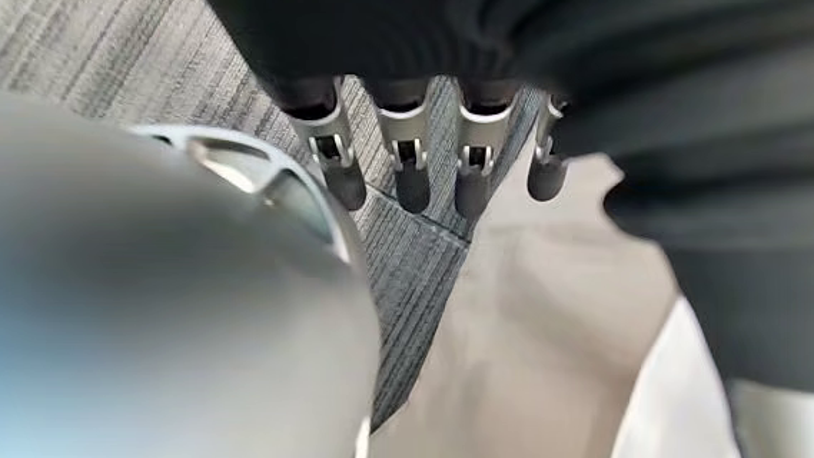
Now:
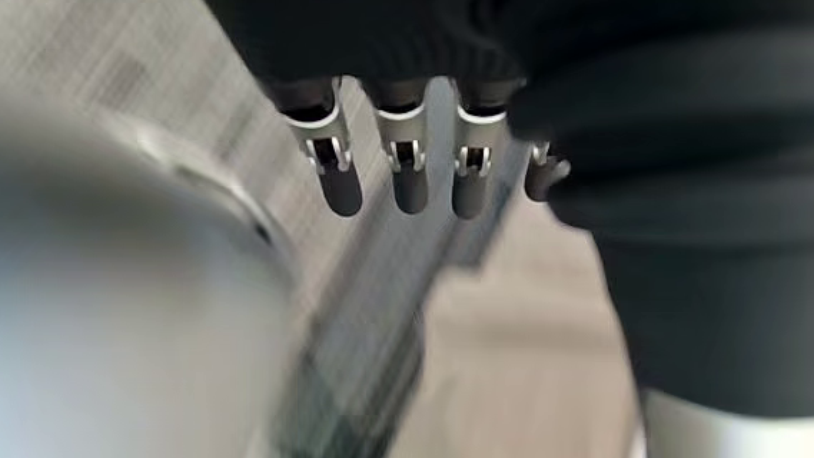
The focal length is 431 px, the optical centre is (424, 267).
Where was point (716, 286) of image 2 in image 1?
on the gripper
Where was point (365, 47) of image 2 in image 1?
on the gripper
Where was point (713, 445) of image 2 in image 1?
on the gripper
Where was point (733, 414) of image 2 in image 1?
on the gripper
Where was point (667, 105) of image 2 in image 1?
on the gripper
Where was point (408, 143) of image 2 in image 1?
on the gripper
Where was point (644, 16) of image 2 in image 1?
on the gripper
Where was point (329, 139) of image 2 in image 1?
on the gripper
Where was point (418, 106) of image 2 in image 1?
on the gripper
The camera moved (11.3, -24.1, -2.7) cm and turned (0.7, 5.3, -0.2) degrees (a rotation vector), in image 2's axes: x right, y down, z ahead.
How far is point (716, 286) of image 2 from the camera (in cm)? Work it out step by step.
In image 1: it moves with the camera, so can't triangulate
Depth ≈ 5.4 cm
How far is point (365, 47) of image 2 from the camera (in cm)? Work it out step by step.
In image 1: it moves with the camera, so can't triangulate
Depth ≈ 8.5 cm
